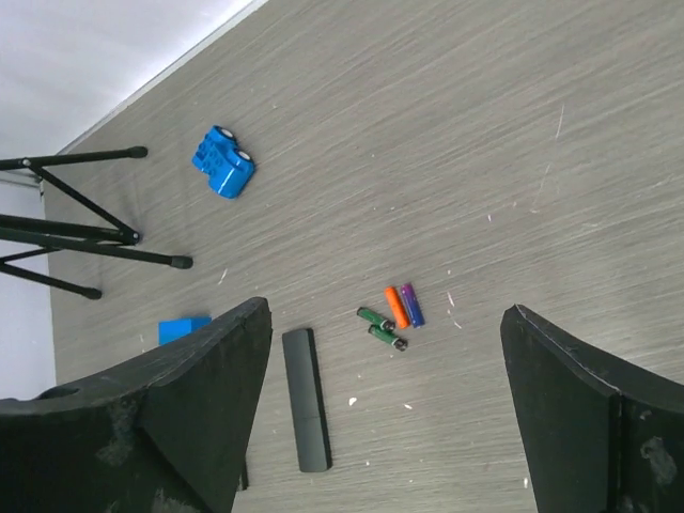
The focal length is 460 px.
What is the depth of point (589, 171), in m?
0.389
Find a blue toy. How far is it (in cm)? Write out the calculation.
Position in the image: (220, 159)
Opposite edges: (207, 174), (241, 149)
Apparent size = sqrt((241 - 207)^2 + (174 - 149)^2) = 42 px
Real size ≈ 5.3 cm
Distance from the camera = focal length * real size / apparent size = 460 * 5.3 / 42 = 58.0 cm
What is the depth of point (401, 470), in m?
0.449
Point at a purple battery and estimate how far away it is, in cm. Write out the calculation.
Position in the image: (409, 298)
Opposite edges: (404, 285), (419, 326)
Apparent size = sqrt((419 - 404)^2 + (326 - 285)^2) = 44 px
Real size ≈ 4.3 cm
Distance from the camera = focal length * real size / apparent size = 460 * 4.3 / 44 = 45.0 cm
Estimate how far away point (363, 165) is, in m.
0.500
